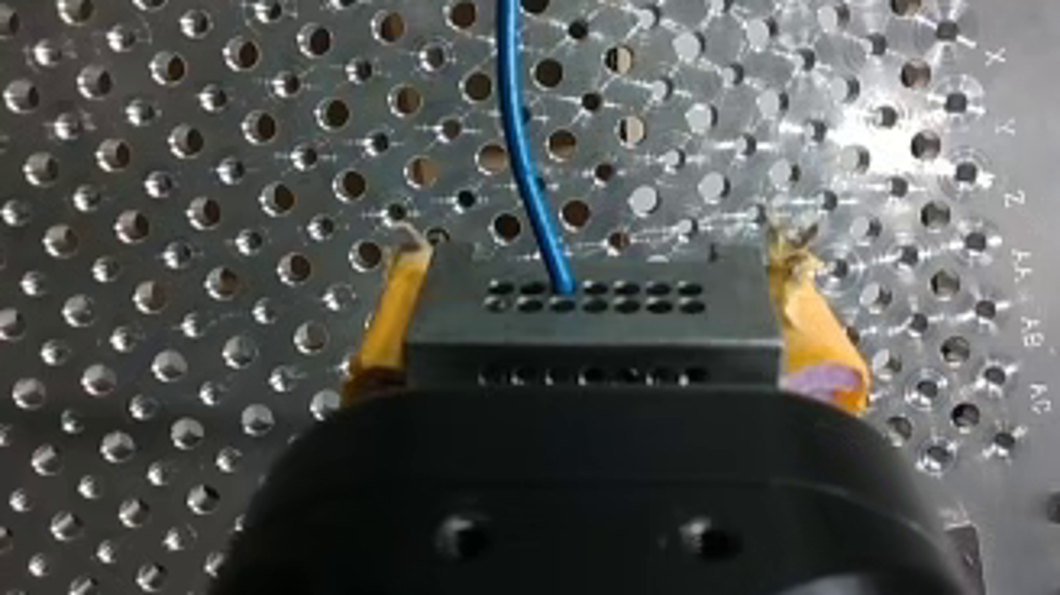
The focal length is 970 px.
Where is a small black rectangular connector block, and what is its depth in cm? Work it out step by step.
Position in the image: (664, 321)
Edges: (415, 316), (773, 316)
Apparent span = 773 - 415 = 358 px
True span ~ 4.1 cm
Distance = focal length * true span / apparent span = 970 * 4.1 / 358 = 11.1 cm
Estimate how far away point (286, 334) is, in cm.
29.0
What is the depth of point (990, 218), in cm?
29.3
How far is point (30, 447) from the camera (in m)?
0.29
